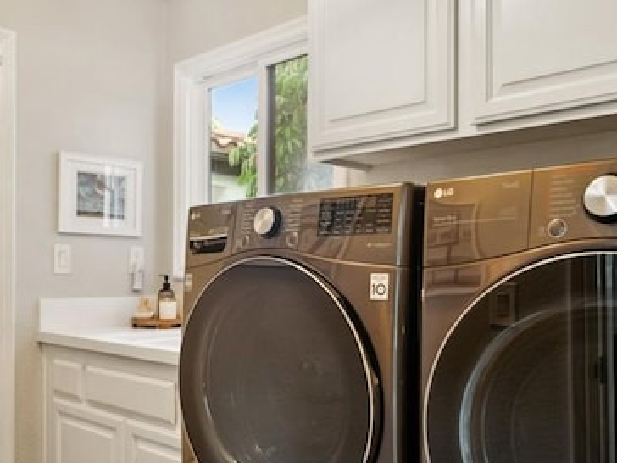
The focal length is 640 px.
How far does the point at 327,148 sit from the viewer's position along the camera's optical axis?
71.7 inches

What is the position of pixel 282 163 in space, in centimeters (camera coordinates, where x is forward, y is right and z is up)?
(267, -11, 28)

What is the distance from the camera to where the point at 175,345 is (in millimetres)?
2099

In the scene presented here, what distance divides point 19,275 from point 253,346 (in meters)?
1.53

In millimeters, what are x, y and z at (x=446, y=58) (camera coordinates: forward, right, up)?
(1565, 318, 402)

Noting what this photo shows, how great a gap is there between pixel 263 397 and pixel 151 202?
1.83m

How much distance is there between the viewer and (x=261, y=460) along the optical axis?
1.37m

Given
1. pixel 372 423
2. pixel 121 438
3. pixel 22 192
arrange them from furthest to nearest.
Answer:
pixel 22 192 > pixel 121 438 > pixel 372 423

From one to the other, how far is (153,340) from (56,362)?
518mm

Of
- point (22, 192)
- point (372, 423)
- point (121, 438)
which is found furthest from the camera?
point (22, 192)

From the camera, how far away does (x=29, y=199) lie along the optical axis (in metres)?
2.56

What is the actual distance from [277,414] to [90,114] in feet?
6.31

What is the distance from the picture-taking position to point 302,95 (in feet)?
8.56

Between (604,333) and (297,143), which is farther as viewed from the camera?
(297,143)

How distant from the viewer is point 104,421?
86.1 inches

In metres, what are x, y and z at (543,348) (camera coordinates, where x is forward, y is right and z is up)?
(1.01, 0.35, -0.18)

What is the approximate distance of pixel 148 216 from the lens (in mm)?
2987

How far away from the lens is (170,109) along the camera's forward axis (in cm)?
301

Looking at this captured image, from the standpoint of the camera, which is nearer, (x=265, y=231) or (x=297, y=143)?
(x=265, y=231)

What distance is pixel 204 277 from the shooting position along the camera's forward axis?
1507 millimetres

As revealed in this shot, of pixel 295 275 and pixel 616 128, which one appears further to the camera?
pixel 616 128

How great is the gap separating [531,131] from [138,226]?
188 cm

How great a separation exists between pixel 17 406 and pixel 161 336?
70 cm
